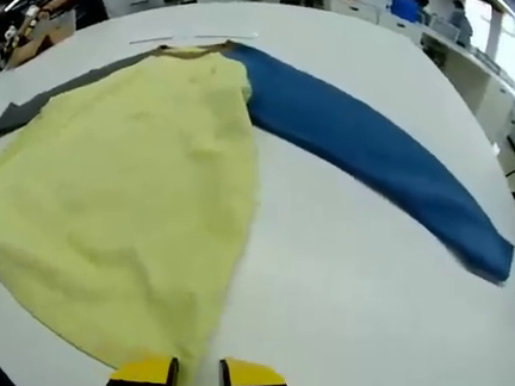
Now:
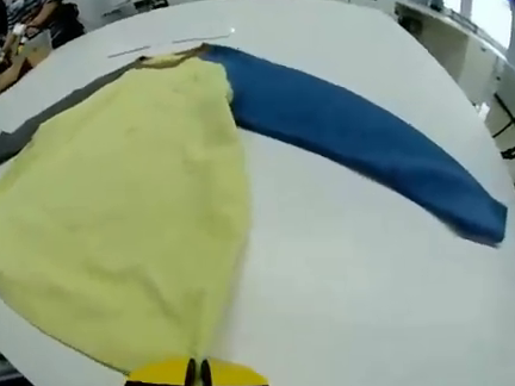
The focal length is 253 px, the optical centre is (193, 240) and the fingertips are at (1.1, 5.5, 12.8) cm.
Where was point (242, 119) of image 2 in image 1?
[258, 118]
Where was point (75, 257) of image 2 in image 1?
[69, 236]
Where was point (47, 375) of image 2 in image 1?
[18, 360]
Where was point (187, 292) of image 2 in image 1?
[180, 285]
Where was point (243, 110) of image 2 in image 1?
[260, 109]
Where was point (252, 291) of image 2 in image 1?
[249, 288]
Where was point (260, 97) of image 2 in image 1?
[279, 99]
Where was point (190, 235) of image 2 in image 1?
[186, 228]
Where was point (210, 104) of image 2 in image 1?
[226, 98]
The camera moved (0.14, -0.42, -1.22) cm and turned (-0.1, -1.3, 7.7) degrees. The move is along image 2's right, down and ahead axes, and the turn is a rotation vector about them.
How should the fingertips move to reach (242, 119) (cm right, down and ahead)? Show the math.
Same point in image 1: (258, 118)
Lens distortion: too large to triangulate
Depth ≈ 21.5 cm
Right of the camera ≈ 4.7 cm
Down from the camera ≈ -11.5 cm
From the fingertips = (right, down, depth) − fingertips = (4.7, -11.5, 21.5) − (1.1, 5.5, 12.8) = (3.6, -17.0, 8.7) cm
Is that point where the fingertips would close? no
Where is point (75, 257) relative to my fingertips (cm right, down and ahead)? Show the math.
Same point in image 1: (69, 236)
Lens distortion: too large to triangulate
Depth ≈ 18.4 cm
Right of the camera ≈ -9.2 cm
Down from the camera ≈ 1.3 cm
From the fingertips = (right, down, depth) − fingertips = (-9.2, 1.3, 18.4) − (1.1, 5.5, 12.8) = (-10.3, -4.2, 5.6) cm
Is that point where the fingertips would close? no
